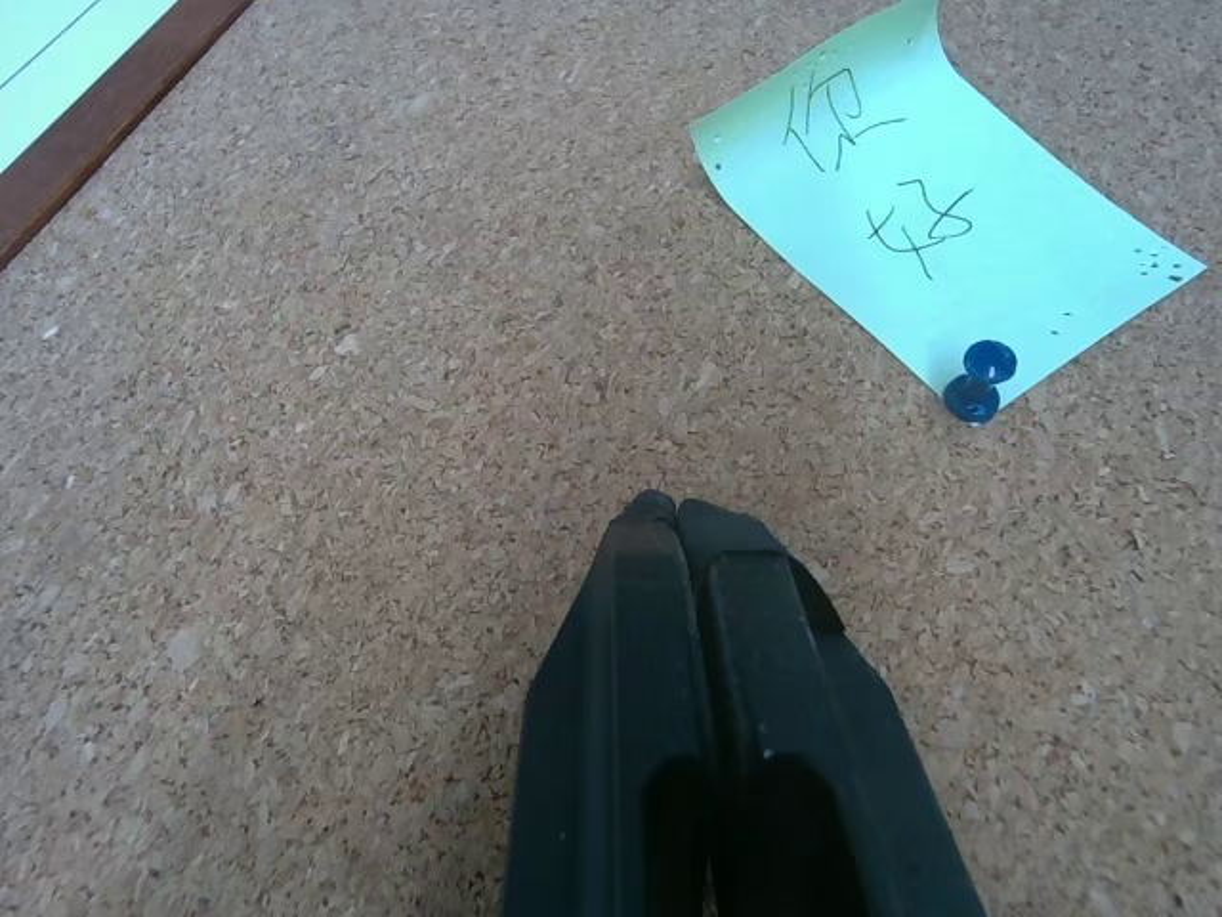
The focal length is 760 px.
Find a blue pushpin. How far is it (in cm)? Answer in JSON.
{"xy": [974, 400], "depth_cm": 11.1}
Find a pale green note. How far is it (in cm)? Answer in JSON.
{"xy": [871, 167], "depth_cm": 14.0}
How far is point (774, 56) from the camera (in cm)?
16.1
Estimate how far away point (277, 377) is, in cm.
12.9
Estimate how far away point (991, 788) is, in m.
0.088
